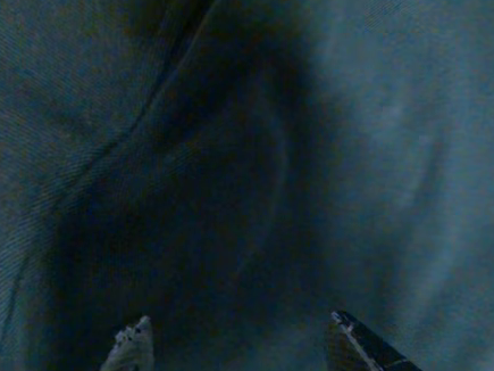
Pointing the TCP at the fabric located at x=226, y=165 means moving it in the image up.
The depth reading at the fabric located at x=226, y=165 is 127 mm.
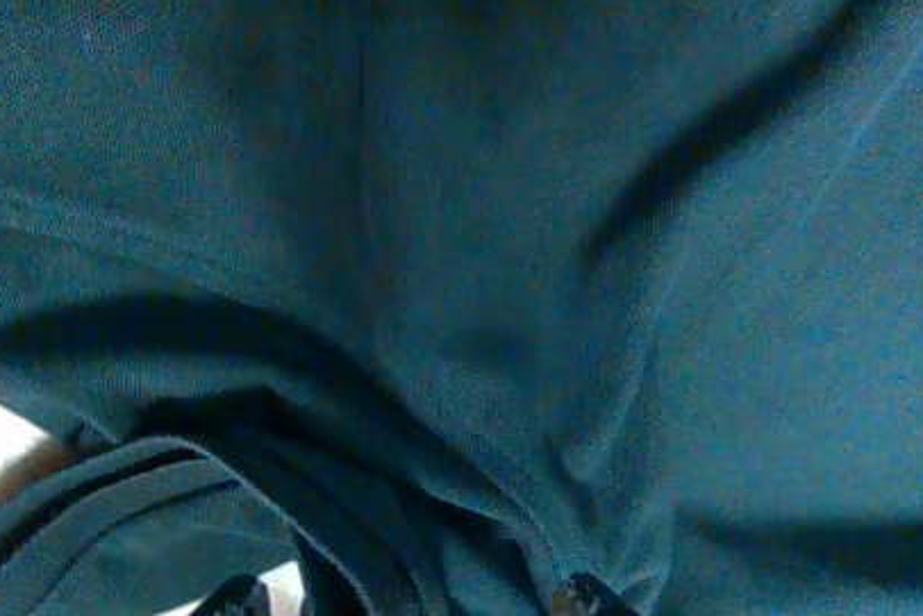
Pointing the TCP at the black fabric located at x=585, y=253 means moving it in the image up.
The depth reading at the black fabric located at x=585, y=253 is 165 mm.
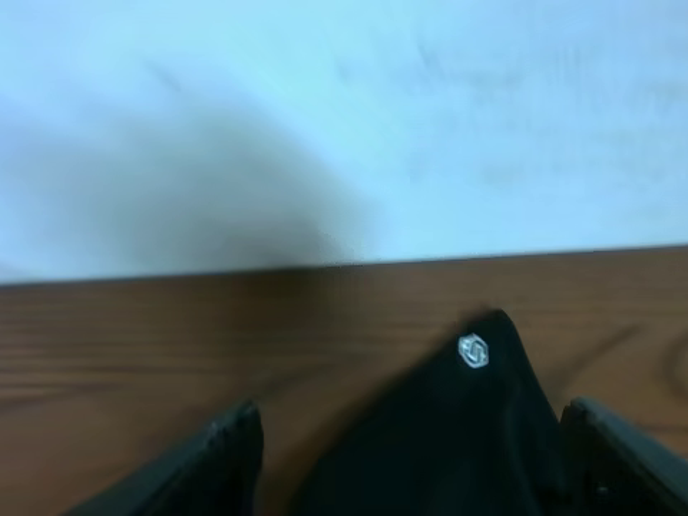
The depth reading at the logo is 288 mm.
